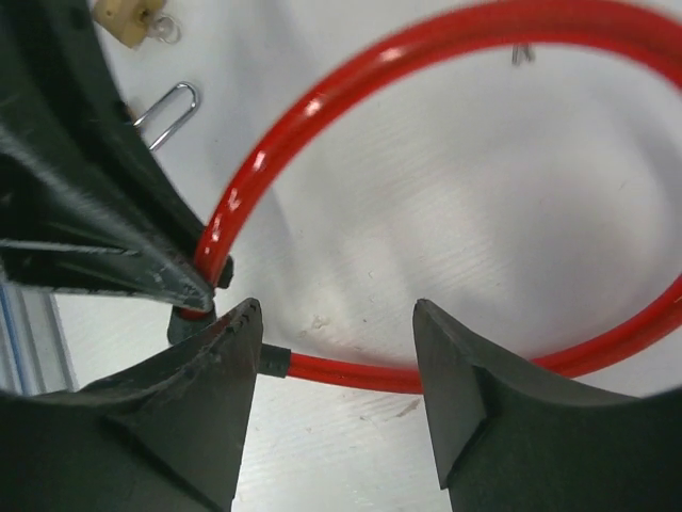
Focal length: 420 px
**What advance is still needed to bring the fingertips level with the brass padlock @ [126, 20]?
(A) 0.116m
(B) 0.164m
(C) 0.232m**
(C) 0.232m

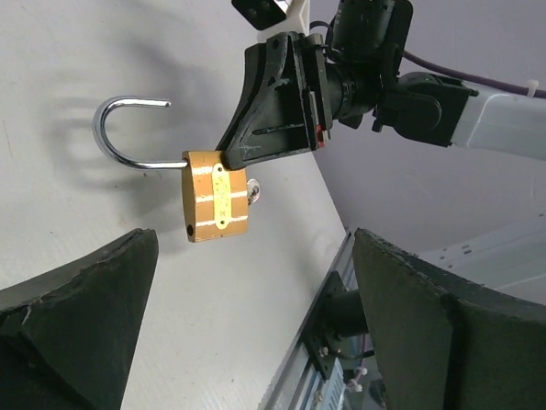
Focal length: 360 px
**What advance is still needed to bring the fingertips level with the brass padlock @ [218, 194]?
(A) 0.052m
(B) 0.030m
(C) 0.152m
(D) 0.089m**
(D) 0.089m

